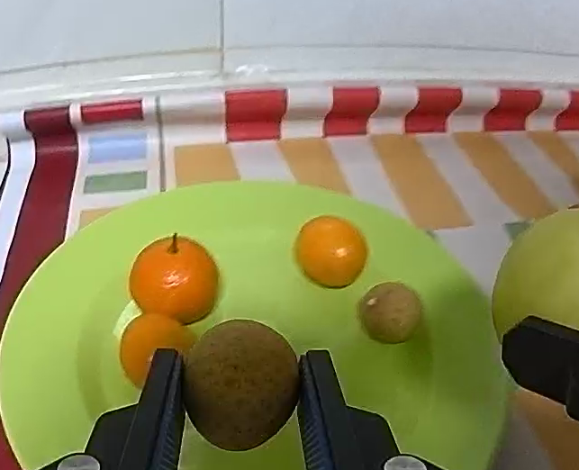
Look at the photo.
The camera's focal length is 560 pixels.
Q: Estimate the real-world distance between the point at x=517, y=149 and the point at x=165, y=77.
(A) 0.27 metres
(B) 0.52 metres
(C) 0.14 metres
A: A
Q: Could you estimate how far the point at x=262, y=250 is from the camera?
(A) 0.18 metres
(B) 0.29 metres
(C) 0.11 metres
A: B
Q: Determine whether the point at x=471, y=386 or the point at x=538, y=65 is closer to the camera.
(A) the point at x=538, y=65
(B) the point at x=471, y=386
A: B
